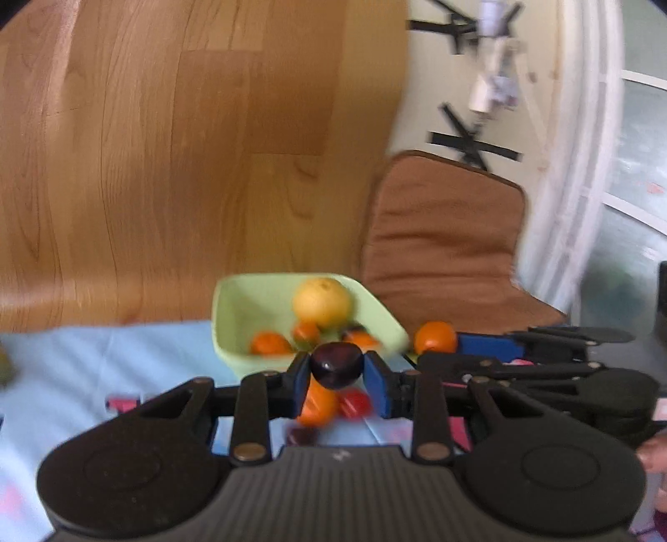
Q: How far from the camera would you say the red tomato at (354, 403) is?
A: 9.3 in or so.
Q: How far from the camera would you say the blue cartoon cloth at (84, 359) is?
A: 9.3 in or so.
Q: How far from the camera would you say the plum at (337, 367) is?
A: 5.7 in or so.
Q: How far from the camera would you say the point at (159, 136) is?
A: 10.3 in or so.
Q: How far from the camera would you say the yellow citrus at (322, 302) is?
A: 13.1 in or so.
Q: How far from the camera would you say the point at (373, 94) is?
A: 12.4 in or so.
